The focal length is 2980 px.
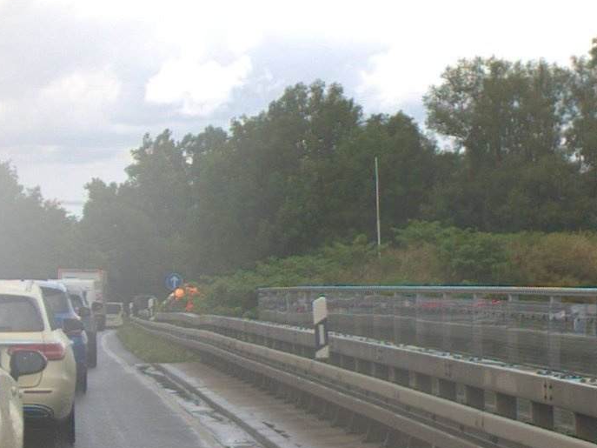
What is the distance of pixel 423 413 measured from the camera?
827 inches

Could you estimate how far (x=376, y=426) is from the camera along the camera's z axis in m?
26.2

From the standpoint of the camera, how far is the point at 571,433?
55.0 feet

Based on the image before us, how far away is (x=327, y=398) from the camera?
31290mm
